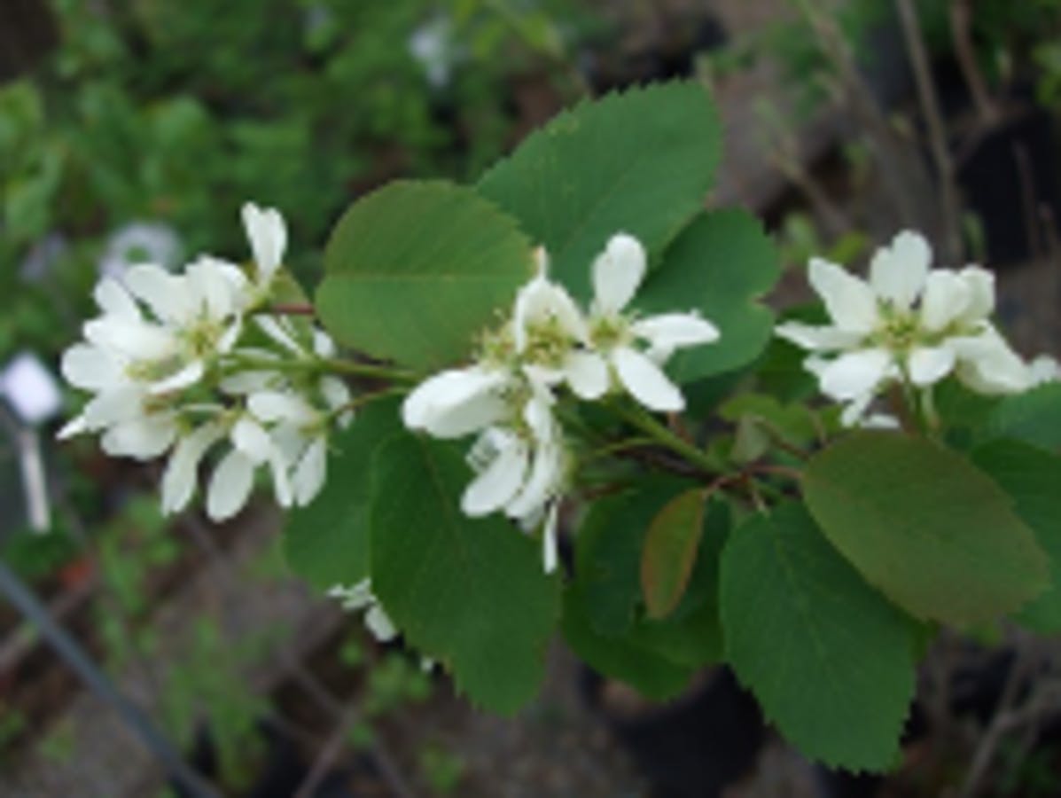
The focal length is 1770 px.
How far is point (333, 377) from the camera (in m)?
0.299
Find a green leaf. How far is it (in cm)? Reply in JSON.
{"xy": [459, 575], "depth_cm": 28.3}
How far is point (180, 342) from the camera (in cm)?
27.9
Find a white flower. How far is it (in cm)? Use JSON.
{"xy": [904, 327], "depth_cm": 27.8}
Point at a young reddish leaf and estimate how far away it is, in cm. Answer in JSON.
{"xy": [672, 551], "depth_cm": 28.5}
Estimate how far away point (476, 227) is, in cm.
27.6
